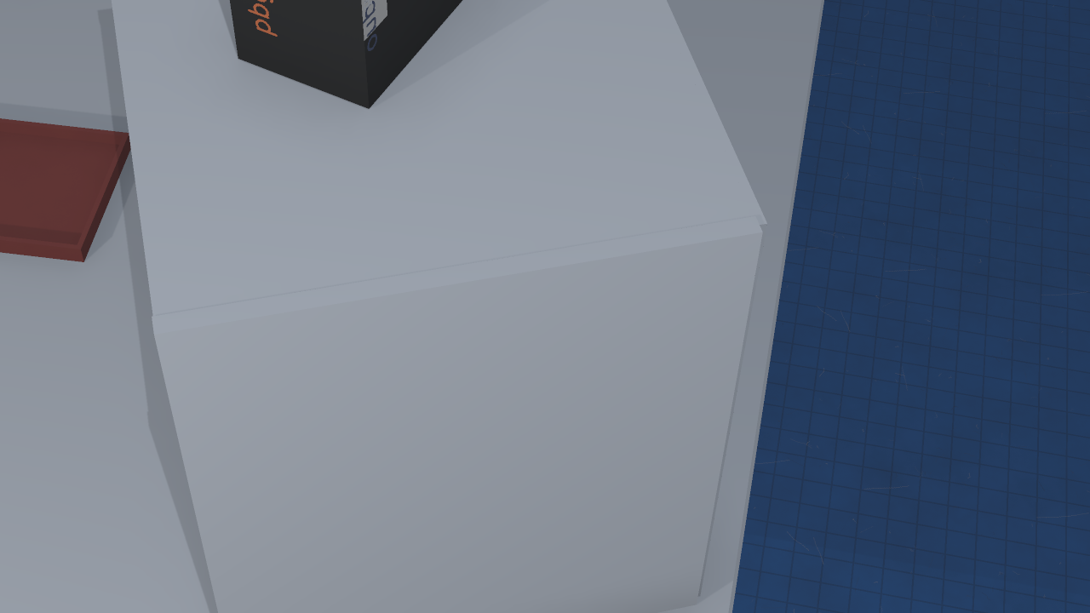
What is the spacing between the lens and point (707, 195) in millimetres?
696

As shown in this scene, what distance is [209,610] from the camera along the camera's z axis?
0.89 m

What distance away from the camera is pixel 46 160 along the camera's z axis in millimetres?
1094

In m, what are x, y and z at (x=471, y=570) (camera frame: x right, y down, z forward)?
(-0.035, 0.126, 0.820)

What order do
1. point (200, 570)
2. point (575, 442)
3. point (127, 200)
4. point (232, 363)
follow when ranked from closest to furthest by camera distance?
1. point (232, 363)
2. point (575, 442)
3. point (200, 570)
4. point (127, 200)

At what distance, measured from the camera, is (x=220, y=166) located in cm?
69.9

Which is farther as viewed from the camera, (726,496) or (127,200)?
(127,200)

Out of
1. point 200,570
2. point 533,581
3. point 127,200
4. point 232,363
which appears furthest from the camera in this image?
point 127,200

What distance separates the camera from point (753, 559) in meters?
1.70

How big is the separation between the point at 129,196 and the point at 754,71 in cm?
42.2

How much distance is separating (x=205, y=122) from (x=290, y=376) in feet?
0.39

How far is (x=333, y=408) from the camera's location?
2.298 feet

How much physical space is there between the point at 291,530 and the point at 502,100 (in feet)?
0.69

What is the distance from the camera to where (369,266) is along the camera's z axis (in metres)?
0.67

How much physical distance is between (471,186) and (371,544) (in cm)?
18.5

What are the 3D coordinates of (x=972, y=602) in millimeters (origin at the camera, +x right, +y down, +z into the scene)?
(413, 287, 1671)

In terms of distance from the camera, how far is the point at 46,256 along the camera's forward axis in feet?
3.42

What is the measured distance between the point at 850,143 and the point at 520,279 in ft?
4.84

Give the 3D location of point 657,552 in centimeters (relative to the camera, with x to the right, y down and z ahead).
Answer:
(5.6, 12.1, 85.0)

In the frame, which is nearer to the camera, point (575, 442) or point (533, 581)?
point (575, 442)

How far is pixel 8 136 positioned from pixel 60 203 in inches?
2.88

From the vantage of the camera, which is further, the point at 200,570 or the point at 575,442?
the point at 200,570

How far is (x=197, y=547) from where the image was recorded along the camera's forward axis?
35.98 inches
